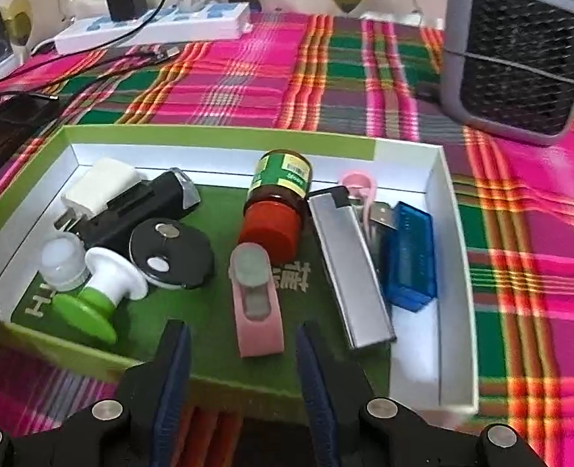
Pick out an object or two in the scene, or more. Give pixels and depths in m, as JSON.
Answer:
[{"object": "pink clip", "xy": [256, 306], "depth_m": 0.159}, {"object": "shallow green-and-white box", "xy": [453, 217], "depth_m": 0.178}, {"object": "white-and-green suction knob", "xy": [101, 292], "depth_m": 0.158}, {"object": "blue case", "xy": [408, 252], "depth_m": 0.181}, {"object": "silver lighter", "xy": [347, 268], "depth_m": 0.175}, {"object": "grey fan heater", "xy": [515, 51], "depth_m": 0.228}]

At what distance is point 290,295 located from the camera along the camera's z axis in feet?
0.614

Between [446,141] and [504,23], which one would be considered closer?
[504,23]

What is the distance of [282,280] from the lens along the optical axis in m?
0.193

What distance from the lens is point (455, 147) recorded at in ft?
0.884

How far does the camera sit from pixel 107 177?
0.217m

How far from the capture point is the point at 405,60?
0.381m

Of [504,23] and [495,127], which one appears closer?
[504,23]

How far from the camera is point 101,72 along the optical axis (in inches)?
14.95

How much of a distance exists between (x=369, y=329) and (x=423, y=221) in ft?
0.214

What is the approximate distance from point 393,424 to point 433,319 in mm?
111

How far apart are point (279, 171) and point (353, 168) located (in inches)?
2.01

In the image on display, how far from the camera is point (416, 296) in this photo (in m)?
0.170

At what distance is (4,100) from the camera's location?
0.346 meters

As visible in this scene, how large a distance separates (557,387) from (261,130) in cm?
20.4

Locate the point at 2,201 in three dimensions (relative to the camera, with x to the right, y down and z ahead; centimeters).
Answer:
(-15.9, -1.8, 18.8)

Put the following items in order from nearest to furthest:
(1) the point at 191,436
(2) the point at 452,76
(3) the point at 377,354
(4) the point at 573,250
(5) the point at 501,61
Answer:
(1) the point at 191,436 < (3) the point at 377,354 < (4) the point at 573,250 < (5) the point at 501,61 < (2) the point at 452,76

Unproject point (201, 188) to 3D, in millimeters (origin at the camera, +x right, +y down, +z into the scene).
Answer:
(-51, -27, 238)
